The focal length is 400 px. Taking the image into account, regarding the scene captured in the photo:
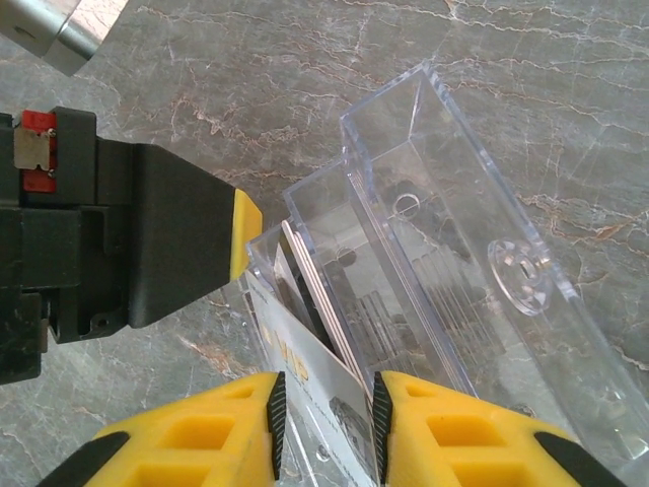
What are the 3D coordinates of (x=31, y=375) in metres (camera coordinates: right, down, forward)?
(-0.071, 0.032, 0.093)

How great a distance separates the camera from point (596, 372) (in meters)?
0.15

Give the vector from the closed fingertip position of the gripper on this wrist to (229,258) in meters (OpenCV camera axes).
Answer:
(-0.037, -0.029, 0.053)

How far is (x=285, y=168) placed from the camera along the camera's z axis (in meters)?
0.20

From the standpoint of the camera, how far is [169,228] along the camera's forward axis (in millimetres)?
128

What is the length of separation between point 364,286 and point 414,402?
10.8cm

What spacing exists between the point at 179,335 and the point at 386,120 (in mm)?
149

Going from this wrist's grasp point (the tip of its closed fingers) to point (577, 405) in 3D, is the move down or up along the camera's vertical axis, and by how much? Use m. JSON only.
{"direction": "down", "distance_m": 0.028}

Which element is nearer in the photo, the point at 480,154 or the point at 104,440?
the point at 104,440

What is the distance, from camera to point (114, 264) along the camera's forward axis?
12.6 centimetres

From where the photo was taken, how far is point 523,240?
168mm

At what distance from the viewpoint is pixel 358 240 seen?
0.19m

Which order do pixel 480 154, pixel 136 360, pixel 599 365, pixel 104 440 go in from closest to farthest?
pixel 104 440
pixel 599 365
pixel 480 154
pixel 136 360

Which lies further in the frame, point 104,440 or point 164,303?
point 164,303

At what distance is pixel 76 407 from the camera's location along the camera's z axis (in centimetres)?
20.5

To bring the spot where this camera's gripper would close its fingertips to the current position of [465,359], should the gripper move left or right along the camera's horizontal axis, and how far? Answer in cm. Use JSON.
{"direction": "right", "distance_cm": 5.7}

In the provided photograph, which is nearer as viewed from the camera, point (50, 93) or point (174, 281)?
point (174, 281)

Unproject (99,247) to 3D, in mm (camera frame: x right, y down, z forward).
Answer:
(-71, 2, 122)

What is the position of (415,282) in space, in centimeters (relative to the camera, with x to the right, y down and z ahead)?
(3.8, 1.9, 17.6)

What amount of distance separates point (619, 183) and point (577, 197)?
0.056ft

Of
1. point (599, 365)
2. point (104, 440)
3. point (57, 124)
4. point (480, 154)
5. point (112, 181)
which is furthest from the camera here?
point (480, 154)

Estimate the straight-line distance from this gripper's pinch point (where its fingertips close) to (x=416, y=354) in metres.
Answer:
0.09

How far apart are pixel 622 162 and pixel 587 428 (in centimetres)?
10.8

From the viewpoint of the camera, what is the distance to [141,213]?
0.12 metres

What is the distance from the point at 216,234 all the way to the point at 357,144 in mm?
89

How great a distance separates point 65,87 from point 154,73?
6.8cm

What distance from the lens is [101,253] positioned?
123 millimetres
